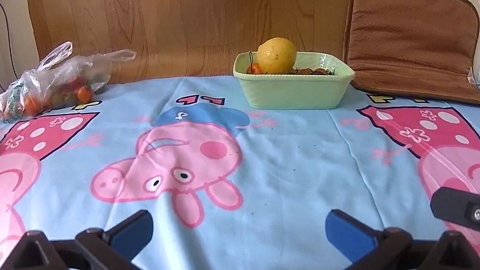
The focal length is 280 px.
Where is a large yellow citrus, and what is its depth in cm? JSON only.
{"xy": [276, 55], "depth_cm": 38.5}
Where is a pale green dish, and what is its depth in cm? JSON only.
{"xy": [265, 91], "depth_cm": 36.1}
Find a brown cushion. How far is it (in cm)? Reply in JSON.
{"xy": [412, 35], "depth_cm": 48.7}
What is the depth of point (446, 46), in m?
0.491
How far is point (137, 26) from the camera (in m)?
0.523
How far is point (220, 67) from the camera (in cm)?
55.7
